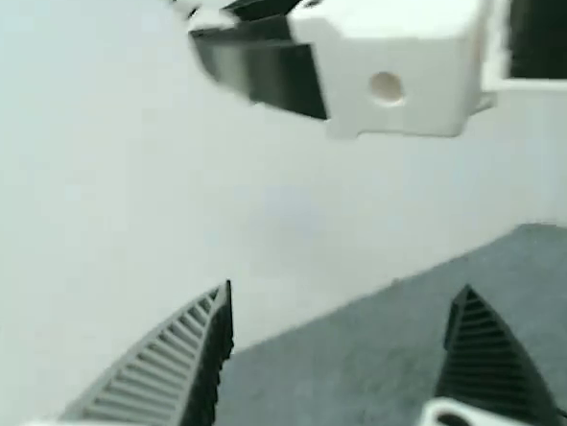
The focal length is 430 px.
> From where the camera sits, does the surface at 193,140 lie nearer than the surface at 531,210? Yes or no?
yes
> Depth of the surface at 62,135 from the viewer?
Seen from the camera, the surface at 62,135 lies at a depth of 16.9 in.
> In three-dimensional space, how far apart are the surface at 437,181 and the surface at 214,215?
The distance separating the surface at 437,181 and the surface at 214,215 is roughly 13.4 in.
